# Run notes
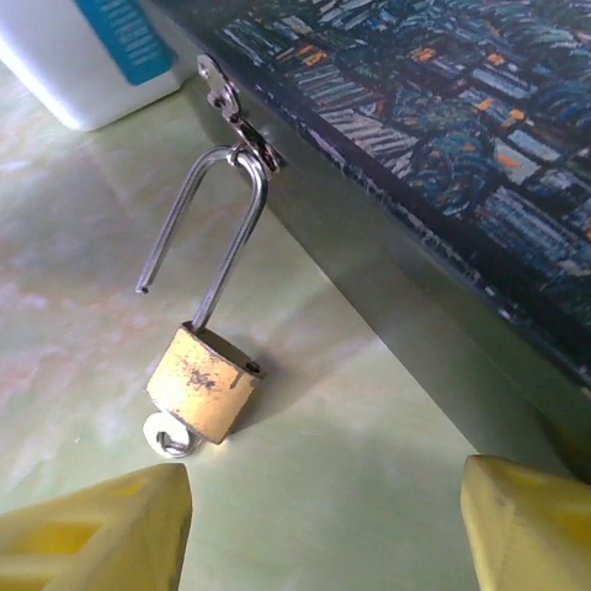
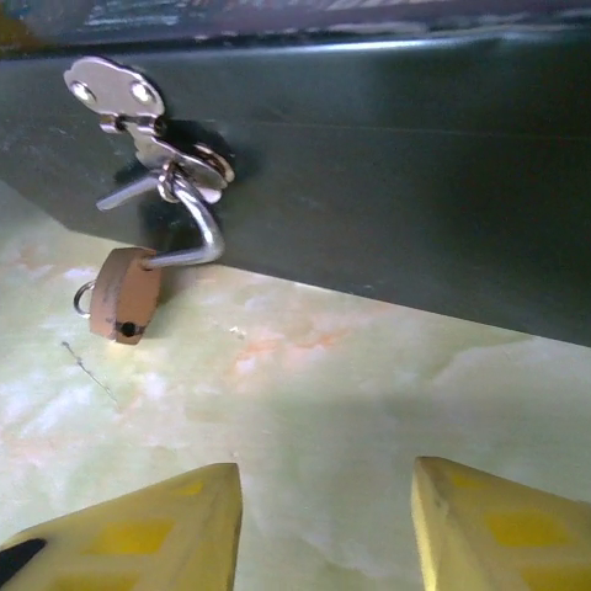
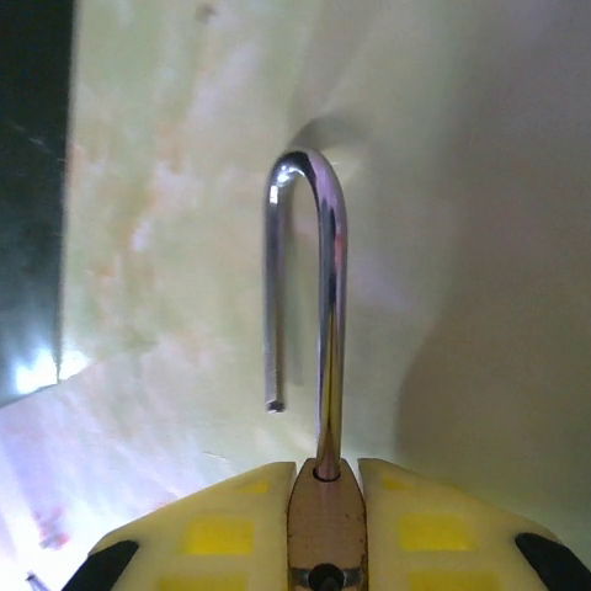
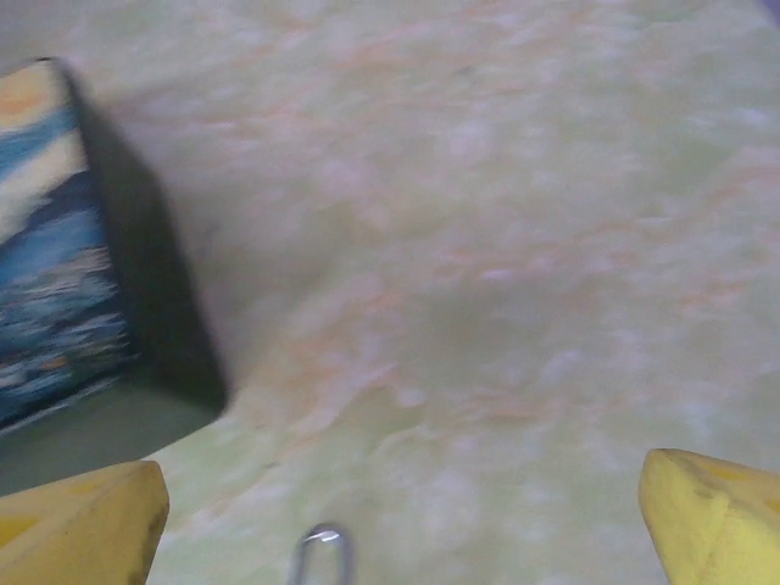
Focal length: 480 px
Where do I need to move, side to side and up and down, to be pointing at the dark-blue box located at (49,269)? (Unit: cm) left: 13.1 / up: 0.6
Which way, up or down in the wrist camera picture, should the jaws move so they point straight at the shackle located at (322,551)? down
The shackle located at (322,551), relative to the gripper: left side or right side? left
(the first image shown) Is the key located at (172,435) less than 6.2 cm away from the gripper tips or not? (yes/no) no
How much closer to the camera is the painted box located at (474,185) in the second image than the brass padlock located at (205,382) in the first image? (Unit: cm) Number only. 6.4
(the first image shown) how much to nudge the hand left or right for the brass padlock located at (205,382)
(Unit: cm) left: 3.5
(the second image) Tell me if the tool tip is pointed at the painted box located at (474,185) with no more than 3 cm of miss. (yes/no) no
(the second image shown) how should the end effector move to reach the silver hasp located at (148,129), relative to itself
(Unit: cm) left: 3.5 / up: 6.2 / forward: 3.1
